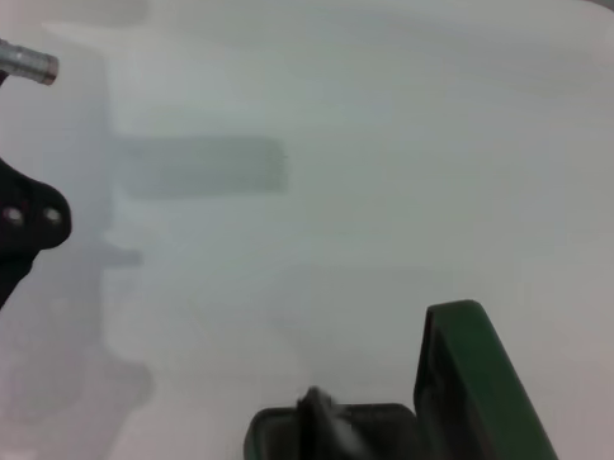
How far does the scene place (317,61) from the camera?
541 millimetres

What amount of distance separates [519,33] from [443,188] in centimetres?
24.1

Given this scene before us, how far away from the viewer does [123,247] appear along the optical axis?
0.38 m

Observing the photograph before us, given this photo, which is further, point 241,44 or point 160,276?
point 241,44

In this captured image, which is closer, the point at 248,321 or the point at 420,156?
the point at 248,321

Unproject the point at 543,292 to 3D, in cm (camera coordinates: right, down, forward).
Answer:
(13.3, 3.5, 43.4)

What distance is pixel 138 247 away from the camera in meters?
0.38

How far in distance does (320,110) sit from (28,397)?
10.32 inches

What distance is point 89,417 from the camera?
0.32 m

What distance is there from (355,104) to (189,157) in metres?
0.13

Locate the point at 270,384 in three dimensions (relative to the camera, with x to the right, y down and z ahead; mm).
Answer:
(-16, 70, 351)

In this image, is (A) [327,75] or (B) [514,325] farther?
(A) [327,75]

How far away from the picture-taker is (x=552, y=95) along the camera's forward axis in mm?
588

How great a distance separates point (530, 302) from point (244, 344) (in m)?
0.17

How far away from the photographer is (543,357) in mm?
400

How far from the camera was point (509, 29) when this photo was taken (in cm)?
64.7

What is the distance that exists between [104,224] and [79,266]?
0.097 feet

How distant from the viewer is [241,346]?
360 mm

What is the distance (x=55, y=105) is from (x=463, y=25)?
349 millimetres

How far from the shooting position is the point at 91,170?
0.41 m

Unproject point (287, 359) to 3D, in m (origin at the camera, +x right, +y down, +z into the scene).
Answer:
(-0.009, 0.060, 0.362)
